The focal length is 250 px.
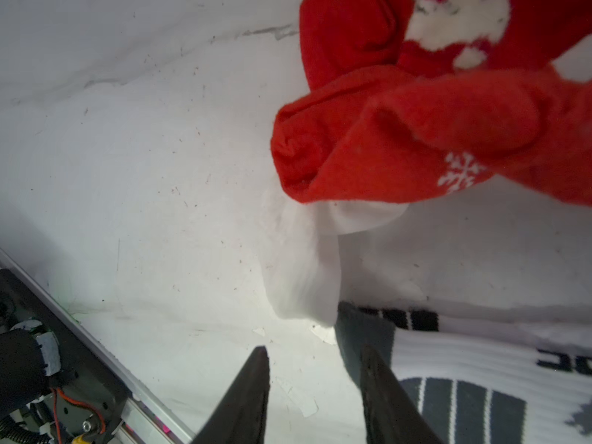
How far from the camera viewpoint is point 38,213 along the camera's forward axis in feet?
0.83

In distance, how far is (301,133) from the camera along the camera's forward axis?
96 millimetres

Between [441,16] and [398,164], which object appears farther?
[441,16]

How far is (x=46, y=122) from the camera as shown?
0.24 m

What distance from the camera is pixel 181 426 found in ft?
0.67

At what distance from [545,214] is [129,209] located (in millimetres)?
265

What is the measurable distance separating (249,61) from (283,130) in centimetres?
9.0

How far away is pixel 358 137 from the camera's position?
0.06 m

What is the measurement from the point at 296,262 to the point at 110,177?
7.36 inches

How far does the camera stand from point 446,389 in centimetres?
11.7

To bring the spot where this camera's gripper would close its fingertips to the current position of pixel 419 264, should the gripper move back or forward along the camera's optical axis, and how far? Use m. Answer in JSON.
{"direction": "forward", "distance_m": 0.033}

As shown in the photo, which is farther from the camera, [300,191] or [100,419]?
[100,419]

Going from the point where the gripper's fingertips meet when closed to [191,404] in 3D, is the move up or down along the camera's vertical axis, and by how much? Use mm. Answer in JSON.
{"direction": "down", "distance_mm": 79}

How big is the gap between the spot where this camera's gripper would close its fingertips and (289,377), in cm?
8.1

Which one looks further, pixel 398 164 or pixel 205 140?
pixel 205 140

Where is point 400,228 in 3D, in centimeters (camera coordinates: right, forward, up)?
(5.6, 13.1, -0.3)

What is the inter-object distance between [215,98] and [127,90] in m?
0.08

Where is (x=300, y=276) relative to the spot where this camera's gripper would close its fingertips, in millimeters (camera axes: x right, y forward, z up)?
(-5, 18, 26)

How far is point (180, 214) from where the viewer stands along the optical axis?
7.37 inches

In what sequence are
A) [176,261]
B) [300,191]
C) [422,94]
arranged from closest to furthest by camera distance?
1. [422,94]
2. [300,191]
3. [176,261]

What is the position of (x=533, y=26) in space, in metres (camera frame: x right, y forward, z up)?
(0.097, 0.094, 0.075)

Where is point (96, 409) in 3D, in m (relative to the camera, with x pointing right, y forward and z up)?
(-0.169, 0.227, -0.149)

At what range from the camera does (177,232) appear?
0.19 meters

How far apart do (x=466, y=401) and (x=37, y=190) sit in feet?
1.20

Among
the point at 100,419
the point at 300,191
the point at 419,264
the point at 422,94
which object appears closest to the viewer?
the point at 422,94

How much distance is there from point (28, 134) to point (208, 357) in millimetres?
261

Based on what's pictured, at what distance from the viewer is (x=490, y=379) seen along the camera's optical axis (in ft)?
0.35
